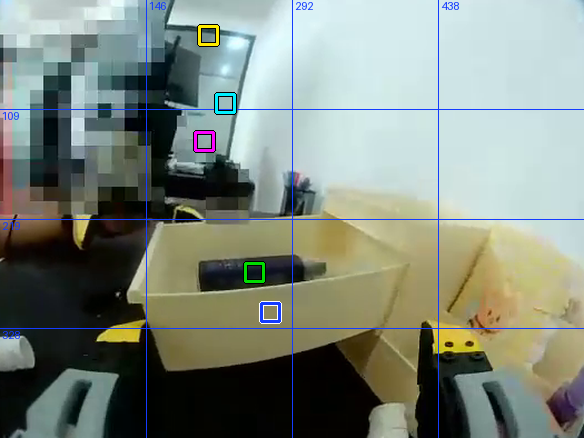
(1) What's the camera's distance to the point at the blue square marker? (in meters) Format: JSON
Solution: {"result_m": 0.11}
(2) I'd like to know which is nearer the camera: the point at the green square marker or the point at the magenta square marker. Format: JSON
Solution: {"result": "point at the green square marker"}
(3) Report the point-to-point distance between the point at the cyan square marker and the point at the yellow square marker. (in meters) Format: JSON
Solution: {"result_m": 0.90}
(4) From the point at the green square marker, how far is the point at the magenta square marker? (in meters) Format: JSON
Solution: {"result_m": 2.45}
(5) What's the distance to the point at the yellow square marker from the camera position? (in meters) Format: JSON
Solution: {"result_m": 1.89}
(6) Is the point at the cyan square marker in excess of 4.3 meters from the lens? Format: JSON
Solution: {"result": false}
